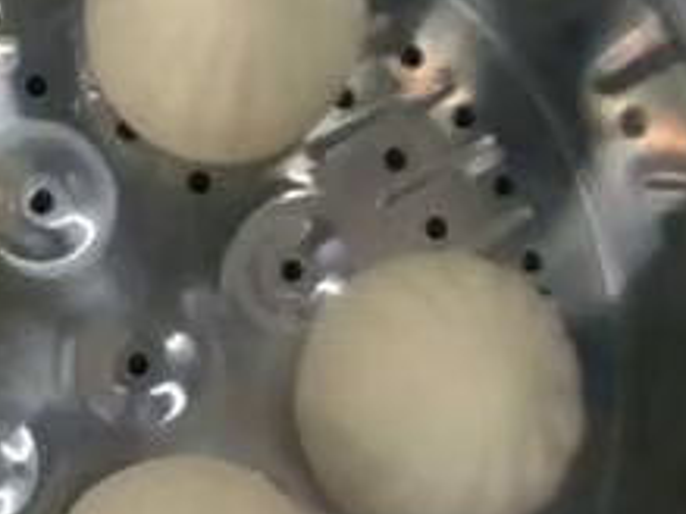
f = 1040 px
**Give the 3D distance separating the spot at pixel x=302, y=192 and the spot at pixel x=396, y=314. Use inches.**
1.9

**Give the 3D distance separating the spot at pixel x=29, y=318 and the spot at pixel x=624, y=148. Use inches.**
6.2

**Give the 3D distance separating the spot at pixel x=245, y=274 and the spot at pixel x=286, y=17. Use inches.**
2.7

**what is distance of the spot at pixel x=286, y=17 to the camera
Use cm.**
26.0

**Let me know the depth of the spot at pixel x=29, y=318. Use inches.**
10.5

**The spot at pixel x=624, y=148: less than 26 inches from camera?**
yes

